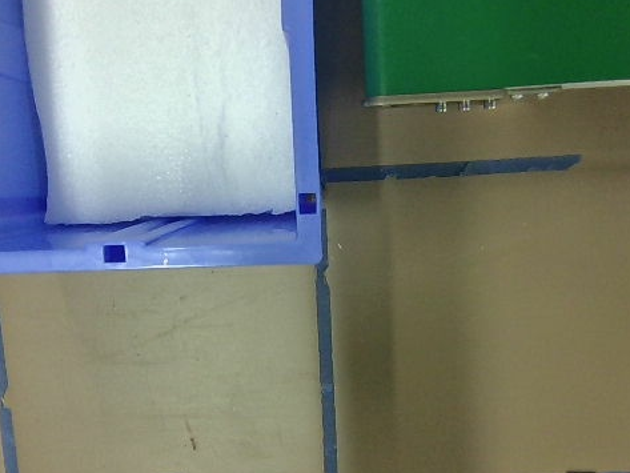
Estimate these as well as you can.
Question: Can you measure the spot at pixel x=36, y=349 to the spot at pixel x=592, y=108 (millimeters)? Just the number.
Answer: 432

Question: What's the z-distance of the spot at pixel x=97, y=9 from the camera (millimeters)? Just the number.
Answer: 394

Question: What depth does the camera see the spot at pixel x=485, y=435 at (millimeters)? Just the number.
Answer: 456

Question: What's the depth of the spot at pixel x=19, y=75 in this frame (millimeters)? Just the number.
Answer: 390

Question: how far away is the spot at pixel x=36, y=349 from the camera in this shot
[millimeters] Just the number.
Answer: 452

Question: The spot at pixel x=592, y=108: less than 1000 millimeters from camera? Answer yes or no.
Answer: Yes.

